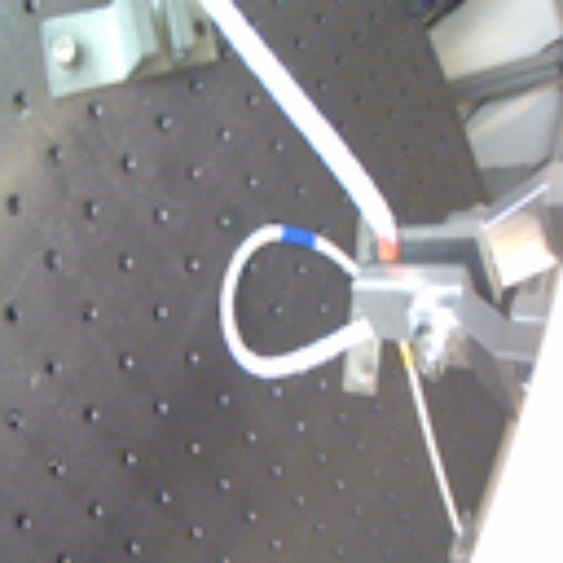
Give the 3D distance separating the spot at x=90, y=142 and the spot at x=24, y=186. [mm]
It's about 34 millimeters.

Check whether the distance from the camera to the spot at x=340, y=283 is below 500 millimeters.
Yes.

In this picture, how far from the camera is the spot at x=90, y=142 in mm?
The spot at x=90, y=142 sits about 198 millimeters away.

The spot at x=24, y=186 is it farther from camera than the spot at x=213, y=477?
No.

